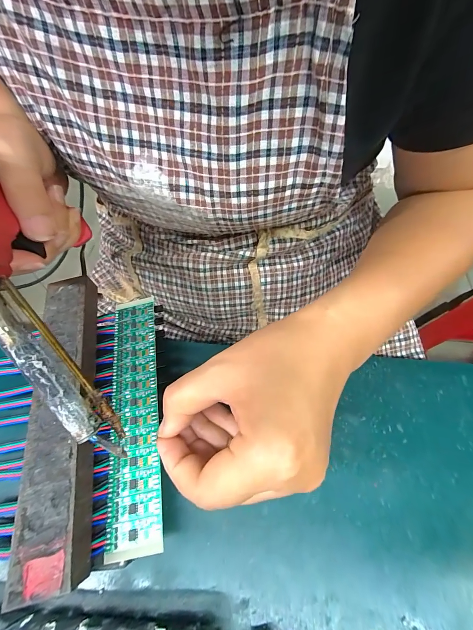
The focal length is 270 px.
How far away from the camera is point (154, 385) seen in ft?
0.62

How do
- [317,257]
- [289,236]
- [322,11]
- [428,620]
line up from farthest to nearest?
[317,257], [289,236], [428,620], [322,11]

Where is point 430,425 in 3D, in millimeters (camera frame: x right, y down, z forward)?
(130, 75, 183)

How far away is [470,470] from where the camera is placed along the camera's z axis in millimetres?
169

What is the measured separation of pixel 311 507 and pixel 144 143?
247mm

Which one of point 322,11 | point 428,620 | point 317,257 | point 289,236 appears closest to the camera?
point 322,11

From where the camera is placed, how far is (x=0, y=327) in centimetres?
12.4

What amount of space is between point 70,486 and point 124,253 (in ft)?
0.74

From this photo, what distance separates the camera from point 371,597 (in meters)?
0.14

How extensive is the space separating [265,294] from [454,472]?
0.20 metres

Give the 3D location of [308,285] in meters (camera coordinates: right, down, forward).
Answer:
(0.079, -0.033, 0.299)

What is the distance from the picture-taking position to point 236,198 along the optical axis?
177 mm

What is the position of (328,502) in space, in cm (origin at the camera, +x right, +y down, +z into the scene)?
(5.6, 11.4, 16.6)

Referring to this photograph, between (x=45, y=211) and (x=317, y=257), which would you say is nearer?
(x=45, y=211)

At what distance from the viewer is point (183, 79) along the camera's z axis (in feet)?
0.47

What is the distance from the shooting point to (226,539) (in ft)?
0.53

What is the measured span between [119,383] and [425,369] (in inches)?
8.79

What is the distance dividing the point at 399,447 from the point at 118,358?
203 mm

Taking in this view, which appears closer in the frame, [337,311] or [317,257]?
[337,311]

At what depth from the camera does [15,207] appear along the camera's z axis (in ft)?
0.52

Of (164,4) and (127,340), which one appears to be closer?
(164,4)

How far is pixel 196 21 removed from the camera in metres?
0.12

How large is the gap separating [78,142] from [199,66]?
95 millimetres
